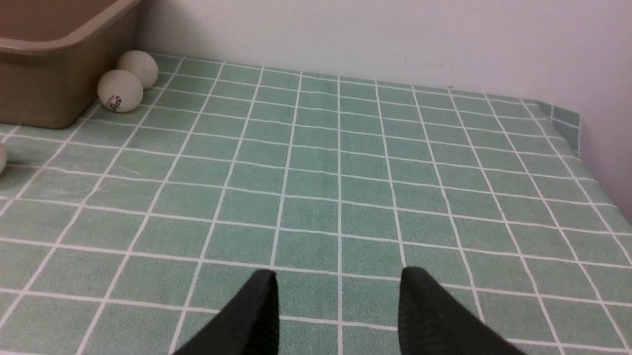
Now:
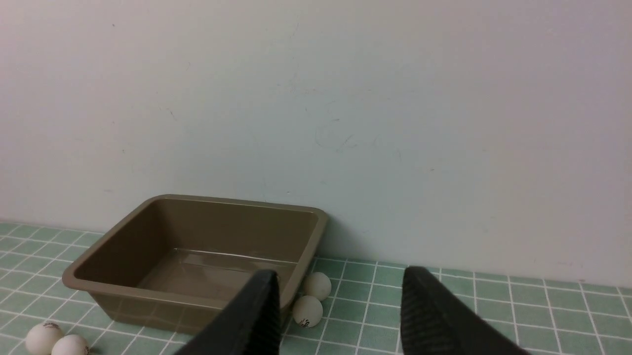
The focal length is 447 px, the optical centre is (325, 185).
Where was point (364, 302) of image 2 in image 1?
[204, 95]
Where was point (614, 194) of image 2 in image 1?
out of view
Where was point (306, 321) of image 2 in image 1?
[116, 99]
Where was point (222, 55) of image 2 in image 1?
out of view
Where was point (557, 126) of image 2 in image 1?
out of view
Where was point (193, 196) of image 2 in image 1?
out of view
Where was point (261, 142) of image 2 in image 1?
out of view
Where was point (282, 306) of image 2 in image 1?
[68, 46]
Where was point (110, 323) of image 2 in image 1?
out of view
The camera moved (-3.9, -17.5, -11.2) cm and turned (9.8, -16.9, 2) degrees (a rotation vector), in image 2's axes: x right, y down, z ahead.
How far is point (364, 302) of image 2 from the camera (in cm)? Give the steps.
Match in image 1: (204, 95)
Lens distortion: small
Corrected for the turn = (204, 95) rotated by (-9.8, 16.9, -2) degrees = (338, 177)
Parallax in y = 177 - 302 = -125 px
Pixels from centre = 177 - 185 = -8 px
Depth = (focal length * move down - pixels from centre * move ahead) / parallax = (447 * (-17.5) - (-8) * (-11.2)) / (-125) = (-7822.5 - 89.6) / (-125) = -7912.1 / (-125) = 63.3 cm
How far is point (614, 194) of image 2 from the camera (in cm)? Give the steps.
Match in image 1: out of view, so can't triangulate
Estimated depth ~ 56.4 cm
